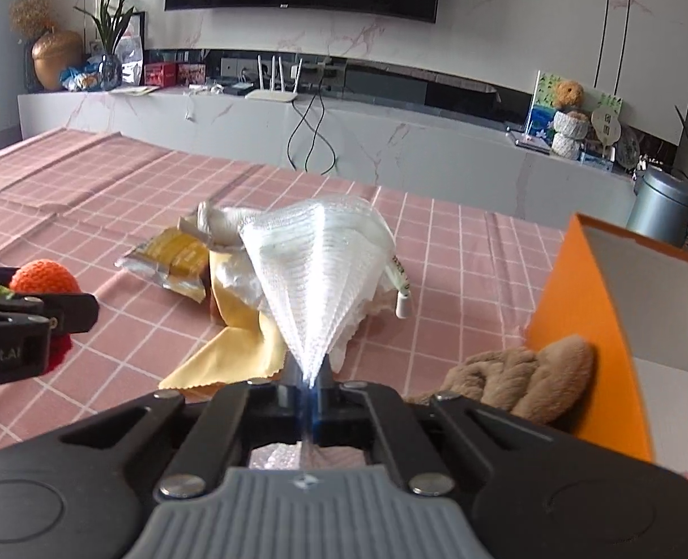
How far back from the lens is the orange box at pixel <593, 301>? Measure in cm. Roughly is fine. Return JSON. -> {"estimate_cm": 21}
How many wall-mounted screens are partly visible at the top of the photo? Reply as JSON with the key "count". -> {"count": 1}
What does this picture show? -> A black gripper holds a translucent white piece of wrapping over a pink checked cloth, with a yellow packet, a fuzzy brown item and an orange-sided box nearby.
What depth does the camera see the brown plush at pixel <525, 374> at? Measure in cm. Roughly is fine. Return JSON. -> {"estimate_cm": 22}
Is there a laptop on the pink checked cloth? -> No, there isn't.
